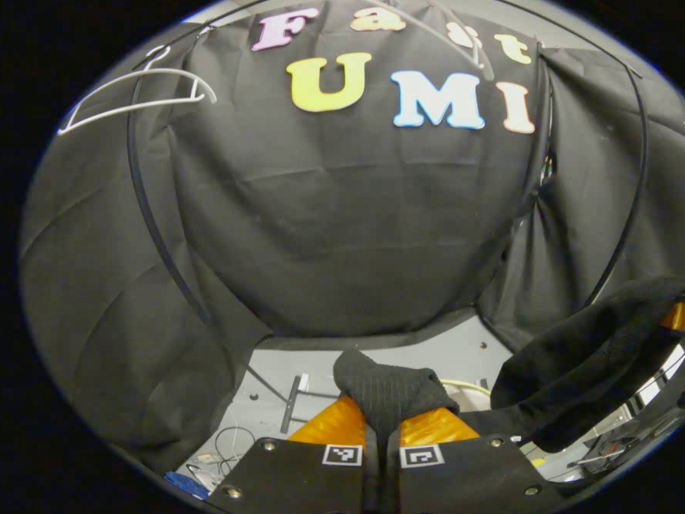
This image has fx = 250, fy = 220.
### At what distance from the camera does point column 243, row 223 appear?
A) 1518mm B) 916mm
B

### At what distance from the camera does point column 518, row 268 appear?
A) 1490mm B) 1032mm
B

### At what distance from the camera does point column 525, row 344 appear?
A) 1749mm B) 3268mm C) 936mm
C

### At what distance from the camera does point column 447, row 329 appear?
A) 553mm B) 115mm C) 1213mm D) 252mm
C

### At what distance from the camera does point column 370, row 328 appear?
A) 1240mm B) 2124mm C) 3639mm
A

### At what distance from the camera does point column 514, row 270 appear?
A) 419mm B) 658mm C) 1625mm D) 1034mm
D

